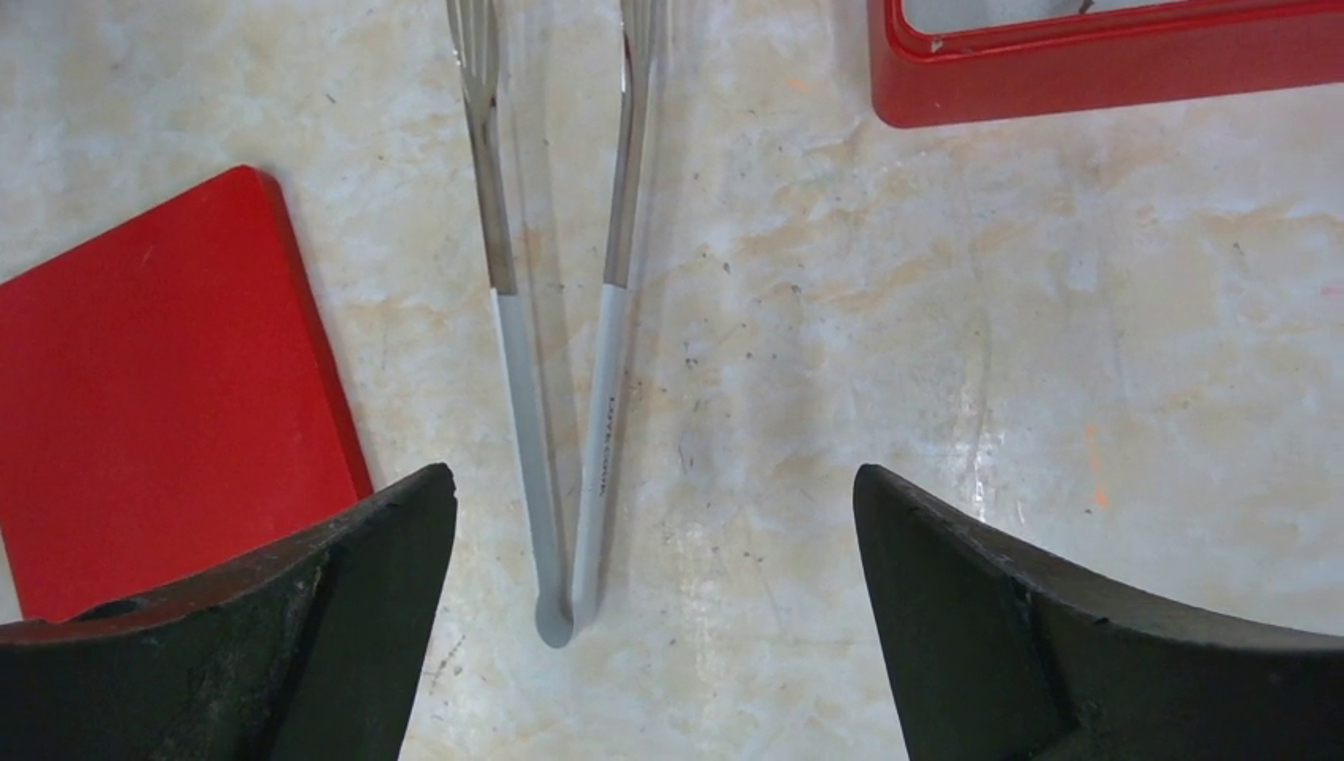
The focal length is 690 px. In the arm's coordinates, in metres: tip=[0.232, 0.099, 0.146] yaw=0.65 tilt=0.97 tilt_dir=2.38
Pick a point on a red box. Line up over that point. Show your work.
Red box: pixel (1192, 48)
Going straight down, the gripper lands at: (733, 462)
Offset right in the image ~ 0.150 m
Offset up in the image ~ 0.132 m
Image right, in the arm's axes = (cos(yaw), sin(yaw)) = (cos(0.65), sin(0.65)) = (0.796, 0.605)
Image up, in the arm's axes = (-sin(yaw), cos(yaw)) = (-0.605, 0.796)
Move = offset right * image right + offset up * image up = 0.150 * (0.796, 0.605) + 0.132 * (-0.605, 0.796) = (0.040, 0.196) m
Goal = tip + move = (0.232, 0.099) + (0.040, 0.196) = (0.272, 0.295) m
Distance to move = sqrt(0.040**2 + 0.196**2) = 0.200 m
Lined up to begin with (within 0.02 m)? 0.200 >= 0.02, so no
